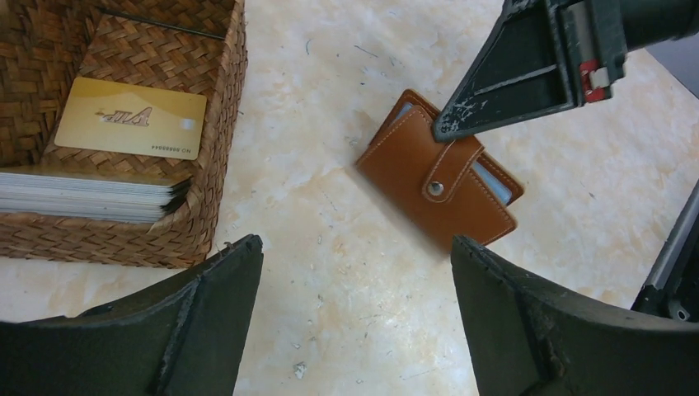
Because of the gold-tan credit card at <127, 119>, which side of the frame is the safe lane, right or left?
right
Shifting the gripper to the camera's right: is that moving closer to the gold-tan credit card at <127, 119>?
no
